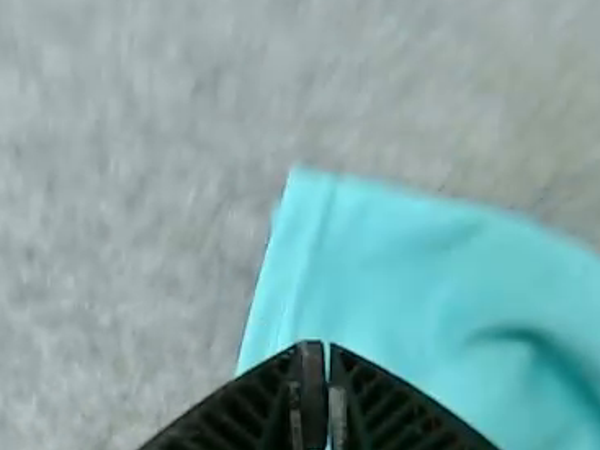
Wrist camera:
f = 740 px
<question>quick q: pixel x=525, y=9 under 230 mm from the cam? Return a boolean.</question>
<answer>False</answer>
<question>Find the real distance, not the image one, between the teal shirt at x=586, y=382 and pixel x=376, y=95. Tell me briefly.</question>
<answer>Straight line: 143 mm.</answer>
<question>distance camera the teal shirt at x=586, y=382
Tell me briefly.</question>
<answer>Roughly 282 mm from the viewpoint.</answer>
<question>what's the real distance pixel x=195, y=177 to pixel x=386, y=92
Answer in a sentence.</question>
<answer>It comes to 88 mm.</answer>
